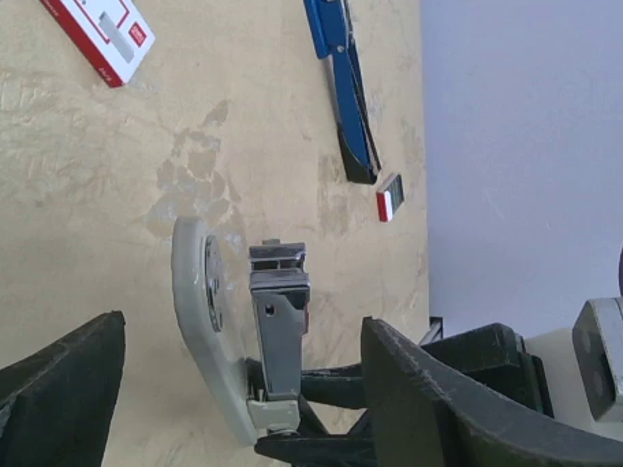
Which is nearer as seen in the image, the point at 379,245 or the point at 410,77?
the point at 379,245

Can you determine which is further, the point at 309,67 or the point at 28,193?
the point at 309,67

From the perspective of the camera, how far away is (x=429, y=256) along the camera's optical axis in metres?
0.90

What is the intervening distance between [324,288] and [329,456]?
0.884 feet

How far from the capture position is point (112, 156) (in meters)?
0.27

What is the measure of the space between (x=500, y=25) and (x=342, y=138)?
416 mm

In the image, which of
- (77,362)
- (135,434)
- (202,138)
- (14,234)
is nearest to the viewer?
(77,362)

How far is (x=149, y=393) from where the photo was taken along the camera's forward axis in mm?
300

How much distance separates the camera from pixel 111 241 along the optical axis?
273 millimetres

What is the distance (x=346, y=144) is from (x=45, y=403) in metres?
0.47

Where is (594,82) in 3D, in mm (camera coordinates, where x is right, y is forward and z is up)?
(388, 759, 207)

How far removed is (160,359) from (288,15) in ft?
0.98

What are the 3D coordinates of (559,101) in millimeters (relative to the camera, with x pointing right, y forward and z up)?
(351, 782, 187)

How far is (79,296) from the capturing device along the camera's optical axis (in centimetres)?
25.4

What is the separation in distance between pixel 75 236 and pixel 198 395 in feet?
0.47

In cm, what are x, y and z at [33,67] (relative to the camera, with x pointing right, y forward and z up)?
(-12.5, 23.1, 7.5)

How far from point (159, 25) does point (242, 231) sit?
0.15 metres

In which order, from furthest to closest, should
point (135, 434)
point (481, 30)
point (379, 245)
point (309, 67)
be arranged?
point (481, 30), point (379, 245), point (309, 67), point (135, 434)

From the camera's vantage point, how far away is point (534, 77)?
0.79 metres

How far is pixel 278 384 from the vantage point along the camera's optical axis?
0.21 metres

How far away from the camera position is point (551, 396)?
0.25 meters

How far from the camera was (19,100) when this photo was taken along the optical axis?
22.4 cm

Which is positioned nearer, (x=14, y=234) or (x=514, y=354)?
(x=14, y=234)
